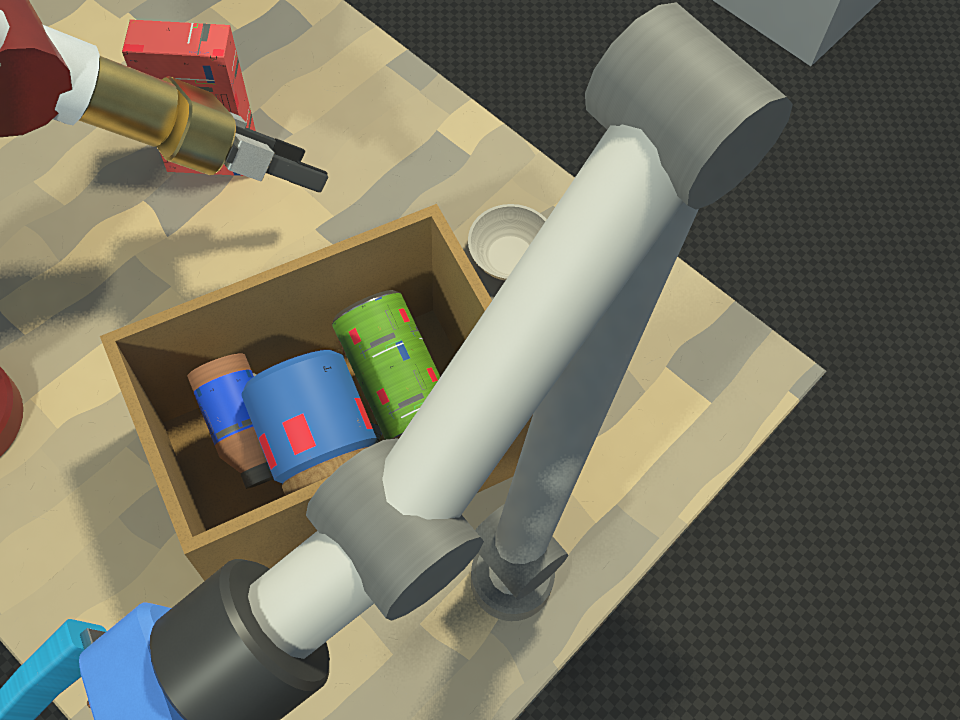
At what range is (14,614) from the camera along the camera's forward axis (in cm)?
94.3

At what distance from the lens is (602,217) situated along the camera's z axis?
428 millimetres

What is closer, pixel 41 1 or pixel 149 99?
pixel 149 99

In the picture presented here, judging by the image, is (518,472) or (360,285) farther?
(360,285)

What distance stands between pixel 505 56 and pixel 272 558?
1.496 m

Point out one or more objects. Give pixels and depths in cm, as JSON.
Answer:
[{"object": "jar", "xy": [307, 418], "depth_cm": 84.1}, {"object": "bottle", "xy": [230, 416], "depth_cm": 89.5}]

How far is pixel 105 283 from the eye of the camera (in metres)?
1.091

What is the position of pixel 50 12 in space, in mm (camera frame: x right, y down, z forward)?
(-492, -398, 1246)

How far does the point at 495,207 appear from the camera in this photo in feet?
3.640

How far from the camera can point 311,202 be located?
44.96 inches

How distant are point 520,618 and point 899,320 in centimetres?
124.0

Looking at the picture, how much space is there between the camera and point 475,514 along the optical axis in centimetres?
99.6

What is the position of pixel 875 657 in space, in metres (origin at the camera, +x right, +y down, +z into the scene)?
(0.602, 0.453, 1.657)

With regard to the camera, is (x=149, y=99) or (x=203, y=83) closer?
(x=149, y=99)

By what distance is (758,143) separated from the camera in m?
0.429

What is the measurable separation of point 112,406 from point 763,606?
3.538 ft

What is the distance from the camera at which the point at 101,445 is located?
1014mm

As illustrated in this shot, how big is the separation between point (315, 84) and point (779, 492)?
1017 mm
